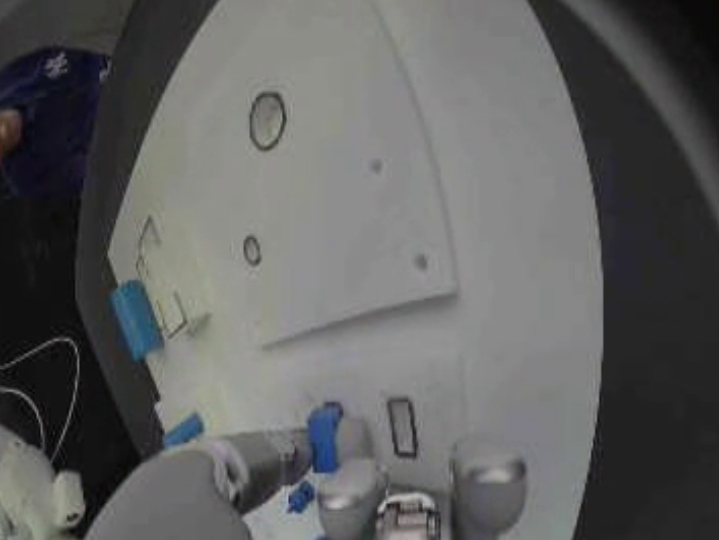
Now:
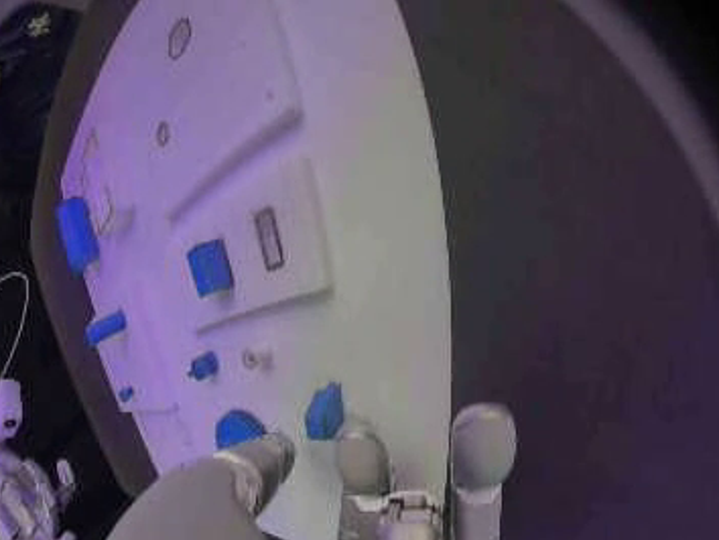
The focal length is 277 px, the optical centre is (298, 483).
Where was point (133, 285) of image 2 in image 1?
[211, 393]
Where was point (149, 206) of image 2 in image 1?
[232, 321]
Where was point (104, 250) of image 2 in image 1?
[171, 344]
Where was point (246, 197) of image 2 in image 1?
[377, 371]
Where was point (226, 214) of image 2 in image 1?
[347, 377]
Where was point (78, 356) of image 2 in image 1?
[137, 418]
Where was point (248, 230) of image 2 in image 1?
[377, 407]
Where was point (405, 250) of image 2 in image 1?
[544, 470]
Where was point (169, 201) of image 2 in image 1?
[264, 333]
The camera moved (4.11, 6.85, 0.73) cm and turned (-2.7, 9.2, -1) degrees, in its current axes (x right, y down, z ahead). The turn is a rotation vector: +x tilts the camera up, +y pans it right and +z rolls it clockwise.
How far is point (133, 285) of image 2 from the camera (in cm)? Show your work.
Match in image 1: (211, 393)
Lens distortion: too large to triangulate
Estimated depth ≈ 19.2 cm
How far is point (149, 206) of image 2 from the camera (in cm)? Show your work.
Match in image 1: (232, 321)
Lens distortion: too large to triangulate
Estimated depth ≈ 14.1 cm
